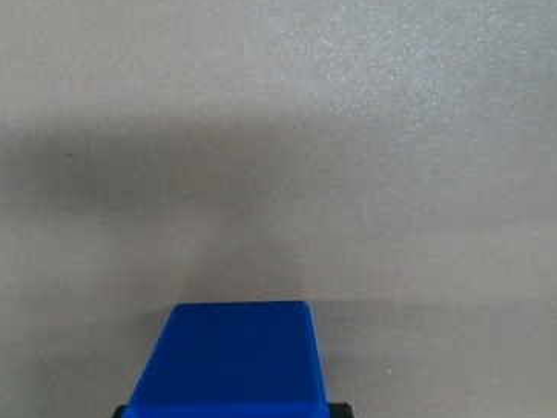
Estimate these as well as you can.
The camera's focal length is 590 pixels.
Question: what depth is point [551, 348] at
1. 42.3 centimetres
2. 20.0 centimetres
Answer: 2

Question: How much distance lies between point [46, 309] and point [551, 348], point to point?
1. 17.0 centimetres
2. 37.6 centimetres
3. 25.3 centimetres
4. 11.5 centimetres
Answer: 1

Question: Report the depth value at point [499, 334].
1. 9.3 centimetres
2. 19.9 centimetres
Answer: 2

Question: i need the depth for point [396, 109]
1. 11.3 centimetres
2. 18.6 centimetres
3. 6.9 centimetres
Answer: 2

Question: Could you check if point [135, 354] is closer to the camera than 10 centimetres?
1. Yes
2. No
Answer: 2

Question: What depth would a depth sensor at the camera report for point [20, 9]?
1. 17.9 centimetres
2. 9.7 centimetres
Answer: 1

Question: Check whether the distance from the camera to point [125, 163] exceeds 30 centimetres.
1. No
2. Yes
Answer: 1

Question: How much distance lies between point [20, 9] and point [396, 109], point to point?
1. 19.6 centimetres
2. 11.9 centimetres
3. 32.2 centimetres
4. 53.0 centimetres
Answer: 2

